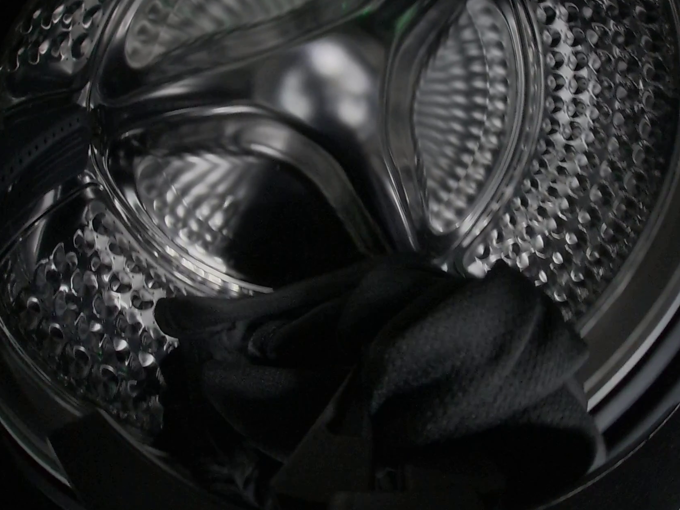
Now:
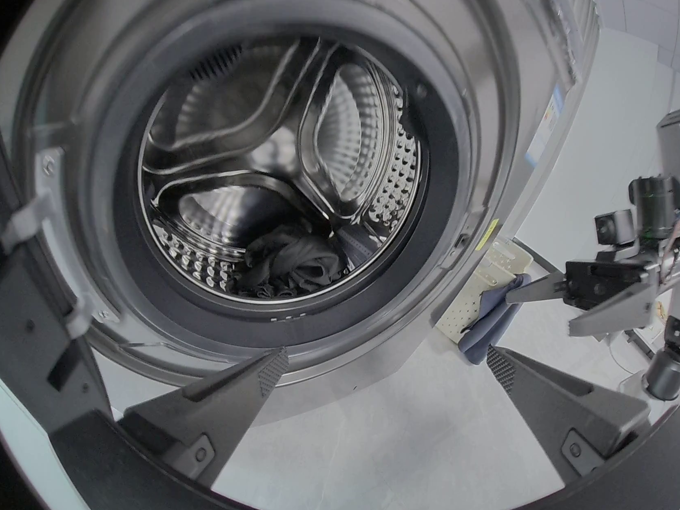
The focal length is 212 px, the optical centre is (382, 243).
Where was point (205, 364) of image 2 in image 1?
out of view
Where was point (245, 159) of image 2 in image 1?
[262, 92]
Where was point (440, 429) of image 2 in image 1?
out of view
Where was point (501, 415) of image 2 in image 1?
out of view
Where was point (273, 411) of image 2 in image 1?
out of view
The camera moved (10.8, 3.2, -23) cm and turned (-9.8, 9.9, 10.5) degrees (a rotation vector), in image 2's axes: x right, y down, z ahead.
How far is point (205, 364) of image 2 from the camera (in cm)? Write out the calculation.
Same point in image 1: out of view, so can't triangulate
Depth by eye ≈ 15.6 cm
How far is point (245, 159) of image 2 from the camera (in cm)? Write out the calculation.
Same point in image 1: (262, 92)
Lens distortion: too large to triangulate
Depth by eye ≈ 31.9 cm
